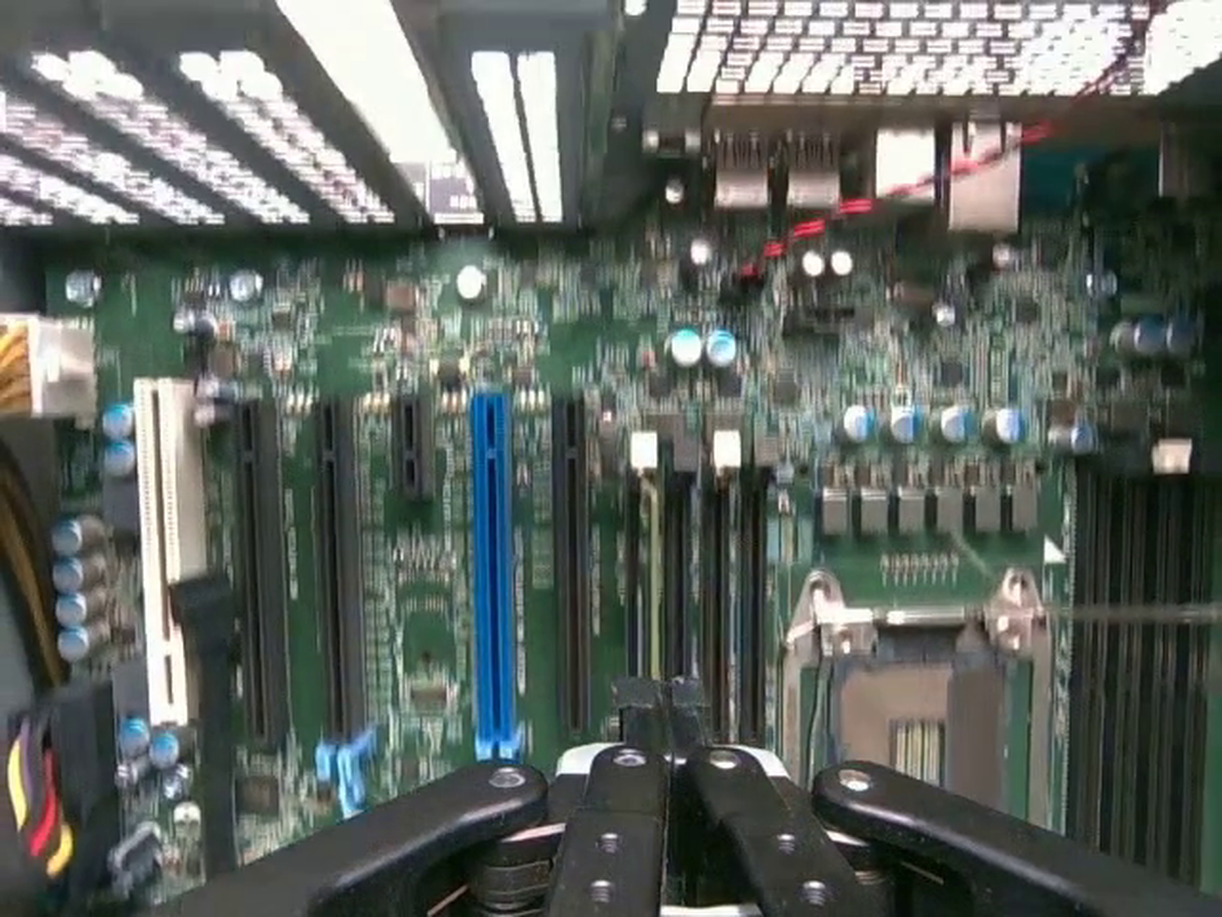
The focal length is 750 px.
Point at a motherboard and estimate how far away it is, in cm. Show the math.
Position in the image: (489, 476)
Edges: (63, 576), (1074, 517)
Size in the image = √((1074 - 63)² + (576 - 517)²) = 1013 px
Actual size ≈ 27.1 cm
Distance from the camera = focal length · actual size / size in the image = 750 · 27.1 / 1013 = 20.1 cm
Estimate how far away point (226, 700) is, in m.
0.196
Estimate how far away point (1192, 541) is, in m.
0.208
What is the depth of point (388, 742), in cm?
20.5
